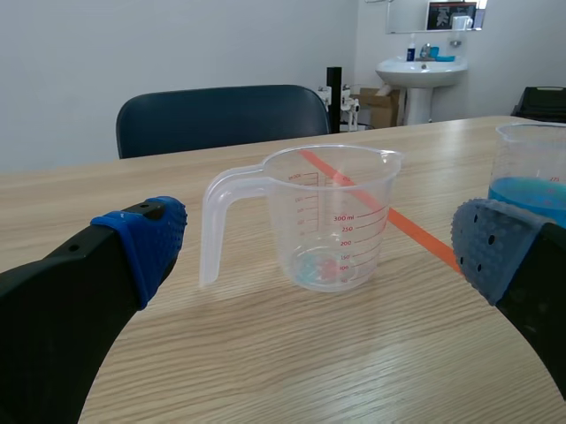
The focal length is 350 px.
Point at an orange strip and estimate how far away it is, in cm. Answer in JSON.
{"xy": [425, 238], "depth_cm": 31.5}
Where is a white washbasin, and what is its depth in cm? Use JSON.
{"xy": [400, 72], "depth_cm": 212.7}
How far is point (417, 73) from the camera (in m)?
2.093
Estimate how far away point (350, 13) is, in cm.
216.6
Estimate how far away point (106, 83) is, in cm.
130.2
